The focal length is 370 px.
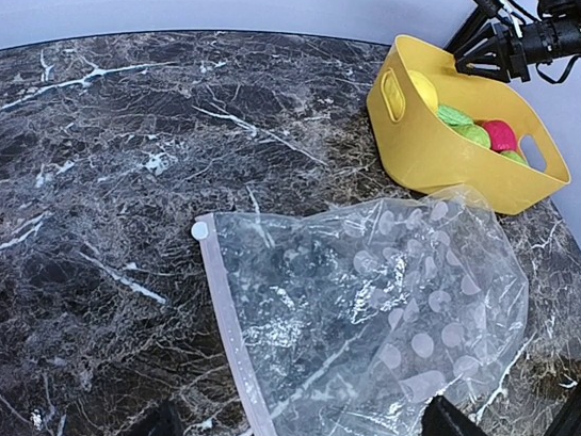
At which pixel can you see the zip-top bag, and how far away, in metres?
(389,321), 0.339 metres

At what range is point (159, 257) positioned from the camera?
294 millimetres

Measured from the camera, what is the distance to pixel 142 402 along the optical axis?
0.752 ft

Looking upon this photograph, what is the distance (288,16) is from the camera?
1.852 feet

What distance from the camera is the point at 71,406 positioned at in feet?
0.681

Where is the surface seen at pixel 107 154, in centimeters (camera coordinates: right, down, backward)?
(-18.1, -6.4, -32.7)

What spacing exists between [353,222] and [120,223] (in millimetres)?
235

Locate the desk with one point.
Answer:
[92, 183]

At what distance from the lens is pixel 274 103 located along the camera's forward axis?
1.470 feet

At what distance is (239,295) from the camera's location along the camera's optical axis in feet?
0.991

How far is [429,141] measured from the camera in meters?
0.370

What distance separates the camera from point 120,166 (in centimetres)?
32.6

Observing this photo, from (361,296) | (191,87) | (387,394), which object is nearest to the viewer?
(387,394)

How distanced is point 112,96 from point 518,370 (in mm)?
581

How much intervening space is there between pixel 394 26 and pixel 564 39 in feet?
1.295

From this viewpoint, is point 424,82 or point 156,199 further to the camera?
point 424,82

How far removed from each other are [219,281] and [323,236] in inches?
4.67

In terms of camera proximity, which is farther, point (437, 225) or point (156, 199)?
point (437, 225)

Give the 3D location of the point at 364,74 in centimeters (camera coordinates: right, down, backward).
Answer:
(12.2, -24.0, -57.1)
